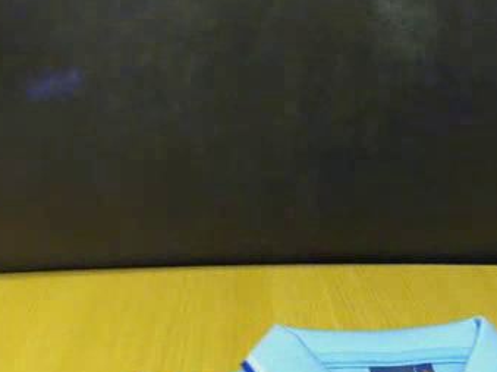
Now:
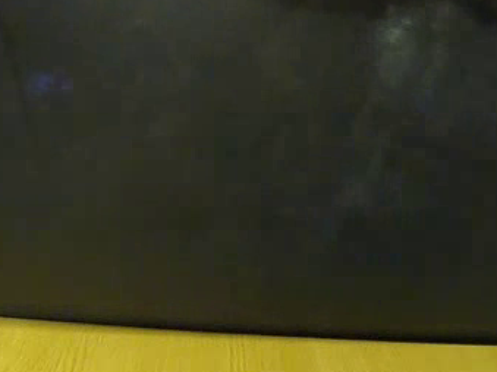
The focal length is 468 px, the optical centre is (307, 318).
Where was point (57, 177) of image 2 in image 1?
[6, 135]
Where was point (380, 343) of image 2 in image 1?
[344, 269]
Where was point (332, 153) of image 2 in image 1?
[248, 73]
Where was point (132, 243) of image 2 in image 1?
[78, 186]
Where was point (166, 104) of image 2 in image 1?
[87, 54]
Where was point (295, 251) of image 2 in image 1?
[232, 175]
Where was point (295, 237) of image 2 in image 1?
[229, 161]
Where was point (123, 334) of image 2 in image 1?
[84, 277]
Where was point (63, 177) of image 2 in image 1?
[10, 134]
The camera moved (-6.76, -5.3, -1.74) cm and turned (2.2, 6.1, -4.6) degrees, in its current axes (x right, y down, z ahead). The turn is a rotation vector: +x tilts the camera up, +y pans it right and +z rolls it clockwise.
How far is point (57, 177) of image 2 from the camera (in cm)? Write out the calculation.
Same point in image 1: (6, 135)
Lens distortion: too large to triangulate
Depth ≈ 25.6 cm
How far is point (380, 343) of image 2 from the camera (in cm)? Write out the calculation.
Same point in image 1: (344, 269)
Lens distortion: too large to triangulate
Depth ≈ 38.5 cm
